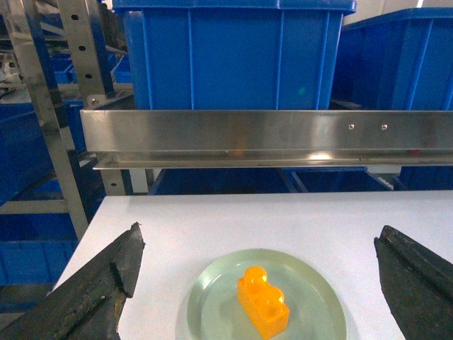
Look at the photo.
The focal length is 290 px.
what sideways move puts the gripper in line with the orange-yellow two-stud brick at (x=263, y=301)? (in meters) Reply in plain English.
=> The left/right displacement of the orange-yellow two-stud brick at (x=263, y=301) relative to the tool tip is 0.028 meters to the right.
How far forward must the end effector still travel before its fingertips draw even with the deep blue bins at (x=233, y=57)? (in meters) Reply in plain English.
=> The along-axis distance from the fingertips to the deep blue bins at (x=233, y=57) works out to 0.382 meters.
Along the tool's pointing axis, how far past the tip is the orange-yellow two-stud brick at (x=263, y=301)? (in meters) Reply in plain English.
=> Measured along the approach axis, the fingertips are short of the orange-yellow two-stud brick at (x=263, y=301) by 0.117 meters.
